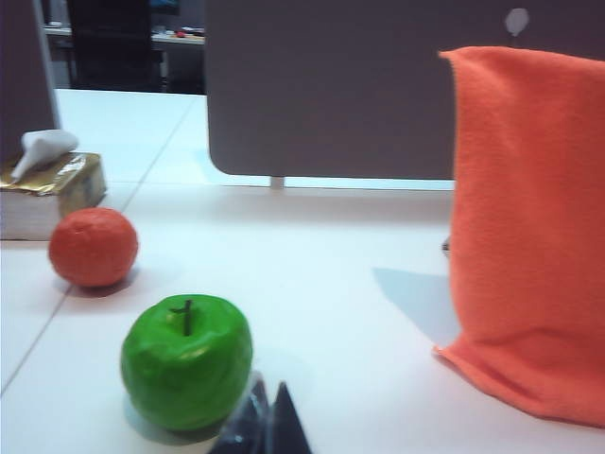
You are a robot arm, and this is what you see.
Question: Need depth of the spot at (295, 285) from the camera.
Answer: 0.427 m

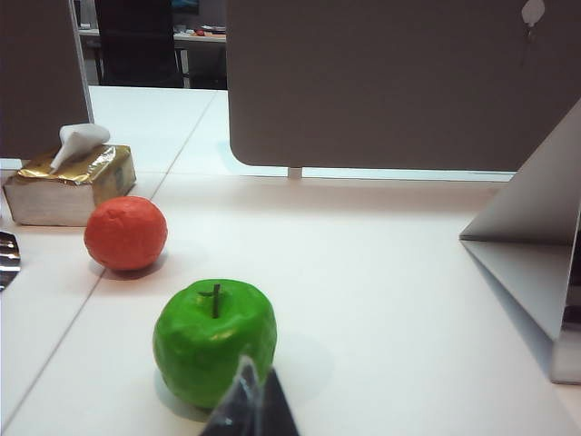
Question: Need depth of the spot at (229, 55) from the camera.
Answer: 0.562 m

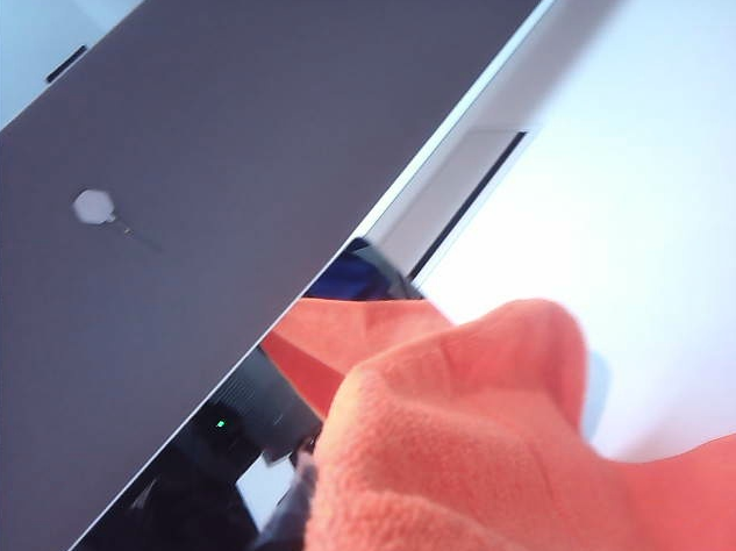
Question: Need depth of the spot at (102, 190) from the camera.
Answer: 0.492 m

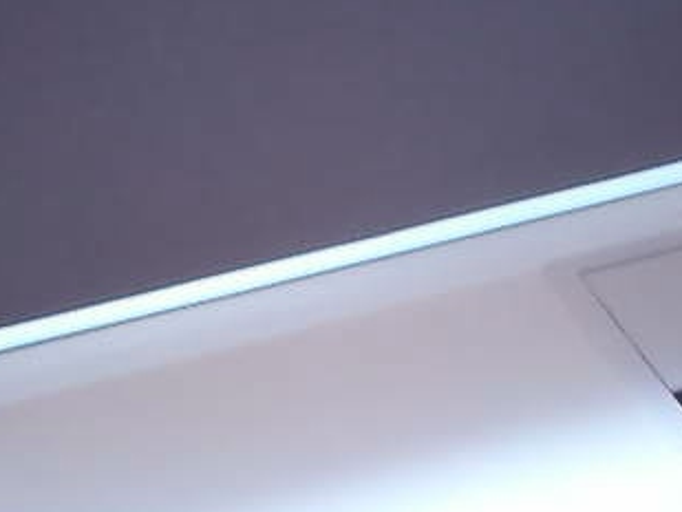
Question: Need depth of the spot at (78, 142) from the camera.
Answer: 0.381 m

